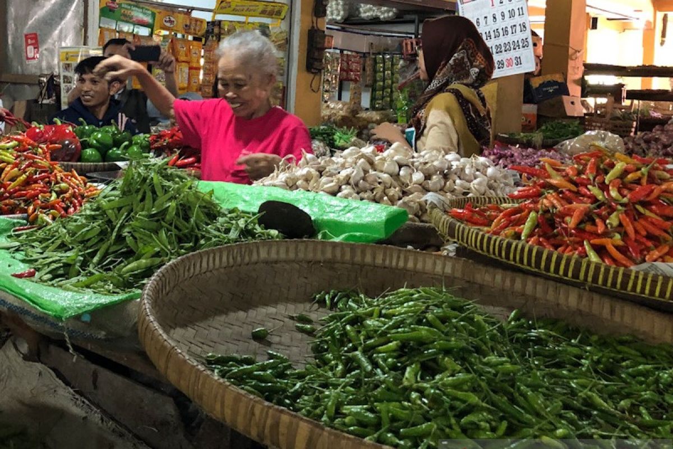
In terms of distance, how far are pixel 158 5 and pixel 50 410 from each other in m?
6.07

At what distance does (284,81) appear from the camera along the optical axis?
28.4ft

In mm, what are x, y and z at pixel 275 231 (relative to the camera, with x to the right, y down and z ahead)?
(-256, 29, 2756)

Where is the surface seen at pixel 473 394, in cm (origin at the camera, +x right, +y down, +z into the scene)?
(31, 38, 147)

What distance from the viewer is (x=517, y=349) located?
1.89m

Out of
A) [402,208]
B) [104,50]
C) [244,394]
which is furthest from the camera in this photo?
[104,50]

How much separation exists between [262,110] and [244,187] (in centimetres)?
134

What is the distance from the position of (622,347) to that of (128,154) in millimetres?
3624

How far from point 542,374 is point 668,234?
2.89ft

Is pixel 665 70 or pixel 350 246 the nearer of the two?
pixel 350 246

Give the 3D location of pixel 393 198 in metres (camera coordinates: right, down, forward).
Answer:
(0.29, -0.13, 3.35)

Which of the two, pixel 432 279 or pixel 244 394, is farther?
pixel 432 279

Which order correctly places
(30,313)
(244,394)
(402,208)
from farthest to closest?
(402,208) > (30,313) > (244,394)

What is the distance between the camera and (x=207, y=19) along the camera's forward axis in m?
9.51

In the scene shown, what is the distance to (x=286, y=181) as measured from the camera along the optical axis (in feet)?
11.6

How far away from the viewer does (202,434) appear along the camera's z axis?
216 centimetres

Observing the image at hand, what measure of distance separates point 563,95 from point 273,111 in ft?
18.3

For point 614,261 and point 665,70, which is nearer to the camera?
point 614,261

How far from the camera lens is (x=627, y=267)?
2.06m

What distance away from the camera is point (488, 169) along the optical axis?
3.77m

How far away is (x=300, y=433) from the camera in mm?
1241

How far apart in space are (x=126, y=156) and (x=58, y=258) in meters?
2.26

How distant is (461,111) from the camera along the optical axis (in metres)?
4.50
